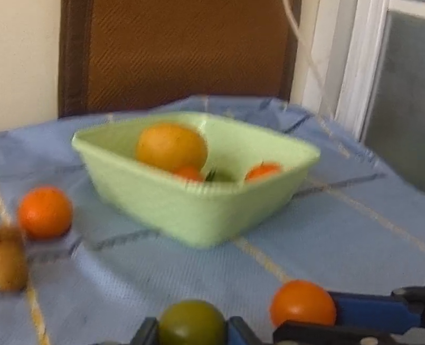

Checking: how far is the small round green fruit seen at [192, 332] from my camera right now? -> That's 0.138 metres.
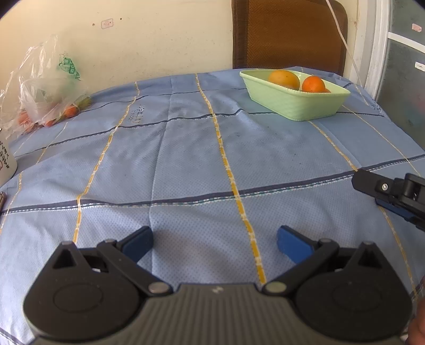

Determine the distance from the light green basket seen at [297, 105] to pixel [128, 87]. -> I'd say 0.419 metres.
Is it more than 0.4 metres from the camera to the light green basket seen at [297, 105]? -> nope
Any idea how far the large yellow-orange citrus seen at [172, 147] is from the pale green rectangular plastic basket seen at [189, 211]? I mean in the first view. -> I'd say 0.088 metres.
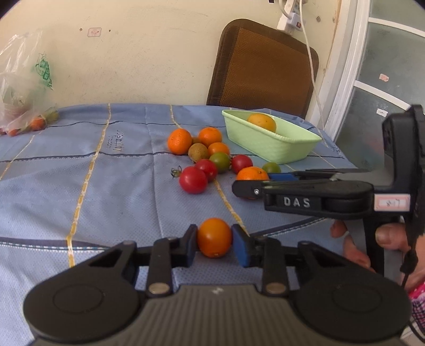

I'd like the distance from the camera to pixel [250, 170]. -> The camera is 0.225 metres from pixel [250, 170].
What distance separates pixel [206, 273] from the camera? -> Somewhere near 0.140 metres.
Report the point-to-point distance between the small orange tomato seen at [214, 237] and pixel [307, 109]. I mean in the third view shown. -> The distance is about 0.692 metres.
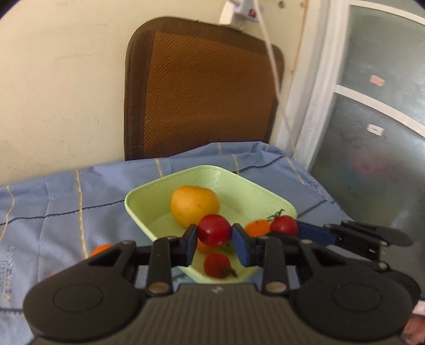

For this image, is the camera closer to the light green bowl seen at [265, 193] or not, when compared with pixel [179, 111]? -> yep
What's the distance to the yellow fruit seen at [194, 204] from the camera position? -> The depth is 0.233 metres.
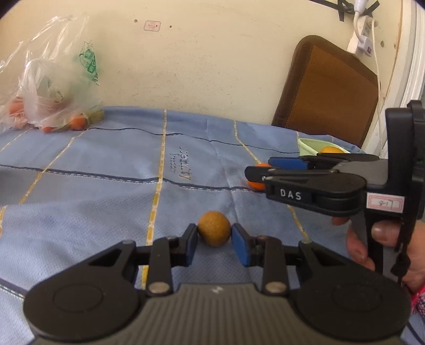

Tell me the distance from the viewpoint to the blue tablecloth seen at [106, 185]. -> I'd say 0.191 metres.
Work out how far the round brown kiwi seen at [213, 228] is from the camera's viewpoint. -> Close to 0.147 metres.
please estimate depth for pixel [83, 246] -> Its depth is about 0.126 metres.
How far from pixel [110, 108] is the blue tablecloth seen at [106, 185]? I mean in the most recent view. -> ~0.277 metres
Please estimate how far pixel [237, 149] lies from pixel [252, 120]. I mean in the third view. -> Approximately 0.076 metres.
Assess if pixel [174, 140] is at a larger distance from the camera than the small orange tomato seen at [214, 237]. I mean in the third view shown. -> yep
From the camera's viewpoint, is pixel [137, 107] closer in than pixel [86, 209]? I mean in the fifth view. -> nope
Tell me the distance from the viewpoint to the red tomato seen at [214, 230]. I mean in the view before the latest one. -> It's 0.142 metres away.
